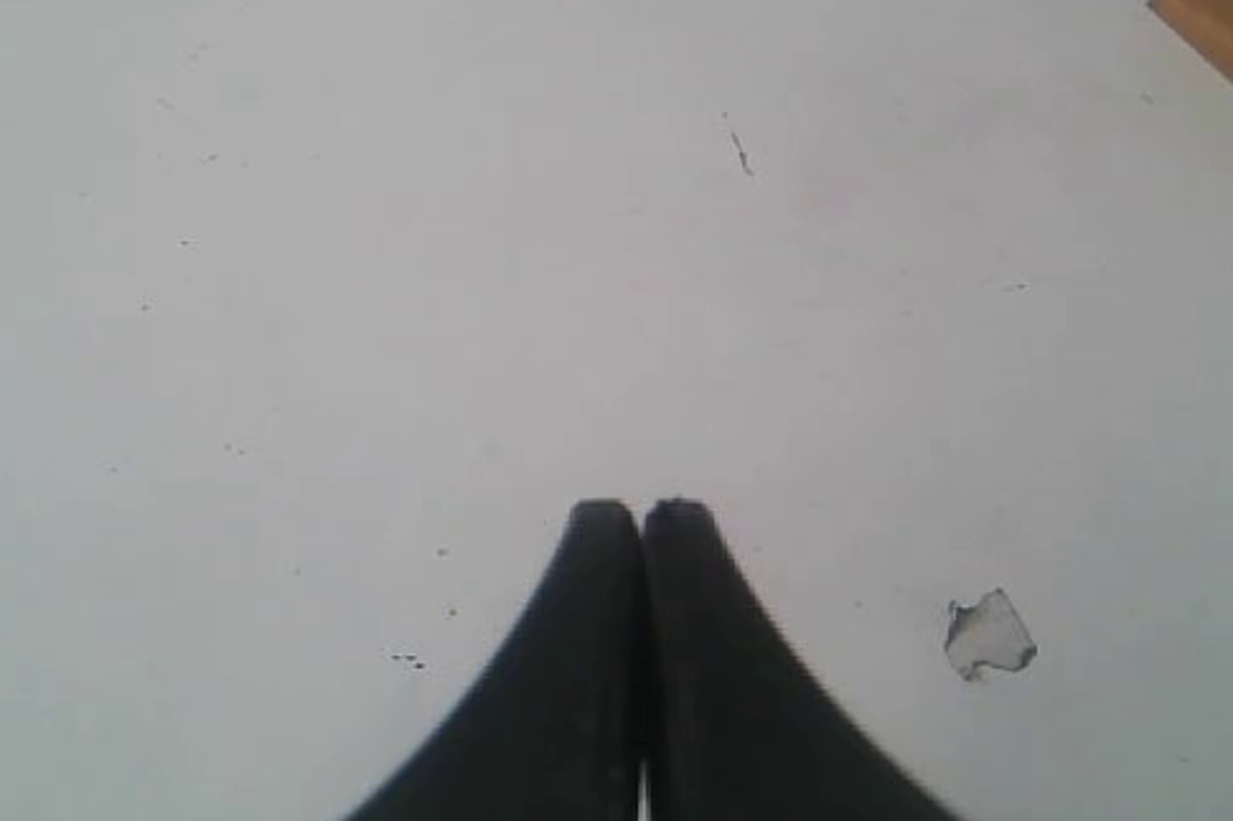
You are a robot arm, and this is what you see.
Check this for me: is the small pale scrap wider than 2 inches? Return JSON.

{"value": false}

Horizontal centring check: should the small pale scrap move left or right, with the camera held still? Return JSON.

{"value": "left"}

